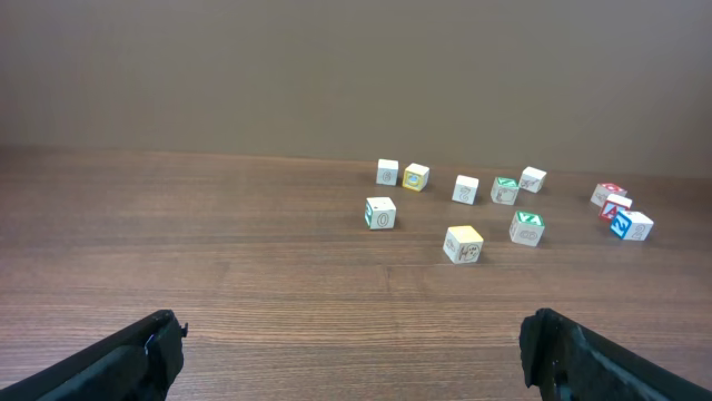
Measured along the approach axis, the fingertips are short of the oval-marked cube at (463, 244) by 26 cm.
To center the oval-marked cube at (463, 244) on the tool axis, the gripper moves 12 cm right and 14 cm down.
